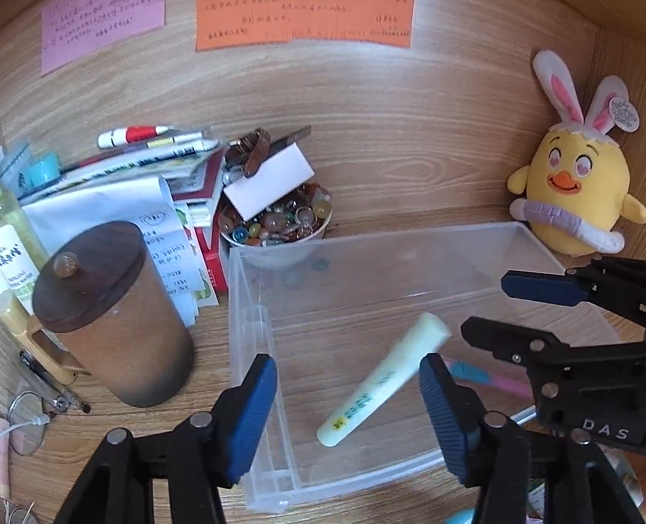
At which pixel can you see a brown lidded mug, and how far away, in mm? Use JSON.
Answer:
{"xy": [110, 310], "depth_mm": 132}

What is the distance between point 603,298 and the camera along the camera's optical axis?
0.117 meters

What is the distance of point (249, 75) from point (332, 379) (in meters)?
0.279

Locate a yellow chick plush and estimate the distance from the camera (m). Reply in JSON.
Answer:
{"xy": [572, 196], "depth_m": 0.266}

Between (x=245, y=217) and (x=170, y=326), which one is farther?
(x=245, y=217)

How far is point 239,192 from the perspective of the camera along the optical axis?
24.4 cm

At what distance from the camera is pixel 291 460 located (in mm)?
167

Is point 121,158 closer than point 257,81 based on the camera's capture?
Yes

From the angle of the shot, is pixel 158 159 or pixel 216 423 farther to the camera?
pixel 158 159

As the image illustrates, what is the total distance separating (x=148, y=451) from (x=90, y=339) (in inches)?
4.09

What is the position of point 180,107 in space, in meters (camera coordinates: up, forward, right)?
(0.152, 0.249, -0.141)

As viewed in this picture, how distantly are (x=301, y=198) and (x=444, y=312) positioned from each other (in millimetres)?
171

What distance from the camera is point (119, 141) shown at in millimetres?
232

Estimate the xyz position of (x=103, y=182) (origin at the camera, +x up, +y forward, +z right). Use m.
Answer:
(0.054, 0.155, -0.143)

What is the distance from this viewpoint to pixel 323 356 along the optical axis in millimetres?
229

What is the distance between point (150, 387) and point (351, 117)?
1.002 feet

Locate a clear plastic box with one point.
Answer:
(249, 319)

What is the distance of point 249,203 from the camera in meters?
0.250

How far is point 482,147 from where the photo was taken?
1.135ft

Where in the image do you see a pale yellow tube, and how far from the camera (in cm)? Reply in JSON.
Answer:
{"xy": [384, 379], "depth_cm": 14.9}

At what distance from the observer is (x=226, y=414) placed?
80 millimetres
